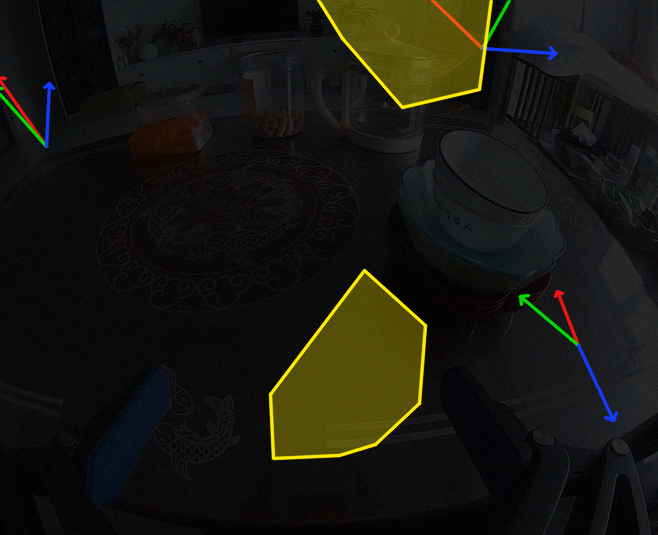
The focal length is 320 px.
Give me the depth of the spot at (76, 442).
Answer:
The depth is 0.056 meters.
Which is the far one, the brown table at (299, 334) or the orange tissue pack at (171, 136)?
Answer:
The orange tissue pack is further.
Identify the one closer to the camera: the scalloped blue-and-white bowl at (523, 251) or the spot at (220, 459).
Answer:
That's the spot at (220, 459).
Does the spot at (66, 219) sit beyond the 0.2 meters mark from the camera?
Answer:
yes
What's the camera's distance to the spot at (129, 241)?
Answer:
Approximately 0.361 meters.
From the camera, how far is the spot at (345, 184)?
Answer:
0.446 meters.
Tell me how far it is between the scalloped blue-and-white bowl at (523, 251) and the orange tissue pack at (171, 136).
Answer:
Approximately 0.561 meters.
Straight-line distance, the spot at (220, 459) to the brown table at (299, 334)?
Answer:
It's about 0.129 meters.
